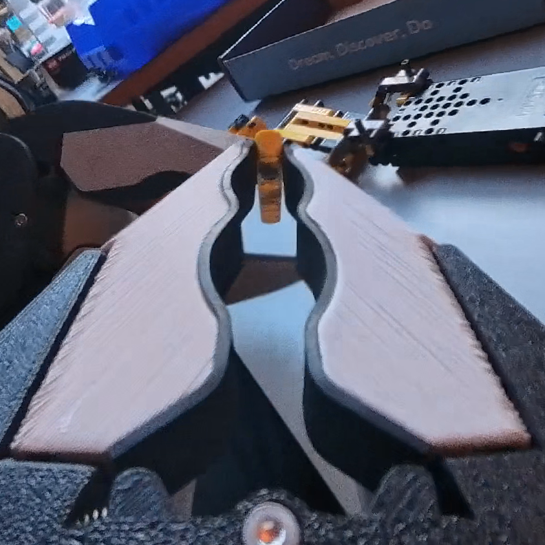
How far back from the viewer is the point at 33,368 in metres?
0.08

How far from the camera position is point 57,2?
4041 millimetres

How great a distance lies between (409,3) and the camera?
0.38 meters

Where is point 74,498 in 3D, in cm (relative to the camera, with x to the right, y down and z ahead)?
(-2.2, 2.4, 6.2)

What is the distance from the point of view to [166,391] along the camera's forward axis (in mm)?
73

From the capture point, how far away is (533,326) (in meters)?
0.08

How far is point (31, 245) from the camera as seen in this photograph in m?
0.20

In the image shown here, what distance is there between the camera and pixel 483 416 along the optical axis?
7.1 centimetres

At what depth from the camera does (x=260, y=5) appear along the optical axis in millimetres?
741

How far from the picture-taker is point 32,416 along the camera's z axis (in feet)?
0.23

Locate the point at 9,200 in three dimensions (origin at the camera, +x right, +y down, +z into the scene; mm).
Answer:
(-103, -30, 201)

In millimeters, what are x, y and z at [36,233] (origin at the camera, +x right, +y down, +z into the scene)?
(-91, -18, 200)
